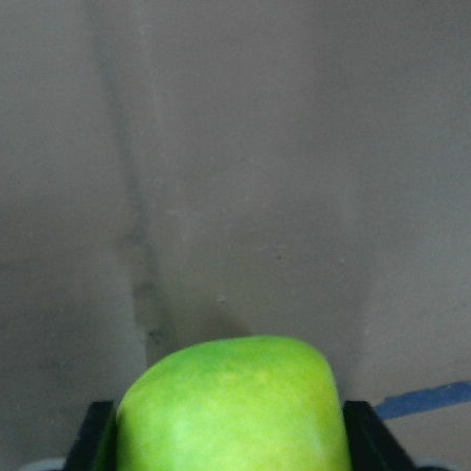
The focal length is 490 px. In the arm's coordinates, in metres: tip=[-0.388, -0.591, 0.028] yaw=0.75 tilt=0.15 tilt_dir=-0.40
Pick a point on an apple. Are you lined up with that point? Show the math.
Apple: pixel (229, 416)
Spot straight below the gripper: (222, 371)
Offset right in the image ≈ -0.005 m
Offset up in the image ≈ 0.018 m, ignoring height (the point only appears below the landing spot because of the viewpoint)
Image right, in the arm's axes = (cos(yaw), sin(yaw)) = (cos(0.75), sin(0.75)) = (0.732, 0.682)
Image up, in the arm's axes = (-sin(yaw), cos(yaw)) = (-0.682, 0.732)
Move = offset right × image right + offset up × image up = -0.005 × (0.732, 0.682) + 0.018 × (-0.682, 0.732) = (-0.016, 0.010) m
Goal = tip + move = (-0.388, -0.591) + (-0.016, 0.010) = (-0.404, -0.581) m
Length of the move = √((-0.016)² + 0.010²) = 0.019 m
Lined up (within 0.02 m)? 0.019 < 0.02, so yes
